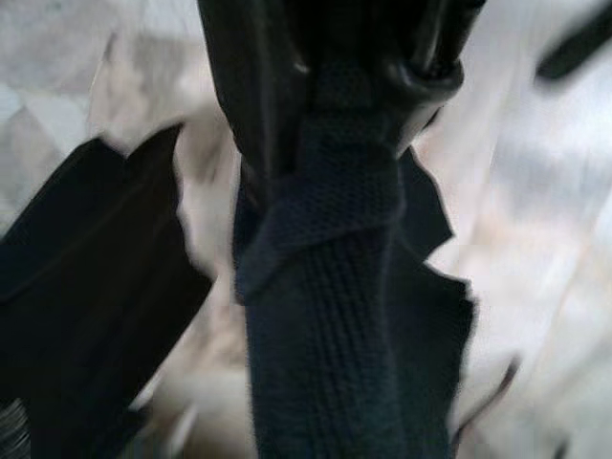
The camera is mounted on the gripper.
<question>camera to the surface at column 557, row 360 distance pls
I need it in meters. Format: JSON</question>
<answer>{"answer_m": 0.982}</answer>
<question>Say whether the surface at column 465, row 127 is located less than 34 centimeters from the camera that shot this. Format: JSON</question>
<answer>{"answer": false}</answer>
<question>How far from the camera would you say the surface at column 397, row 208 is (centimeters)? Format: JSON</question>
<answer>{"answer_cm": 6.3}</answer>
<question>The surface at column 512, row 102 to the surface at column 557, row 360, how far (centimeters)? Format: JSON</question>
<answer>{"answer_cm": 68.6}</answer>
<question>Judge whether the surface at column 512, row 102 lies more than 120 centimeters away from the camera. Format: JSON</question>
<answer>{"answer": false}</answer>
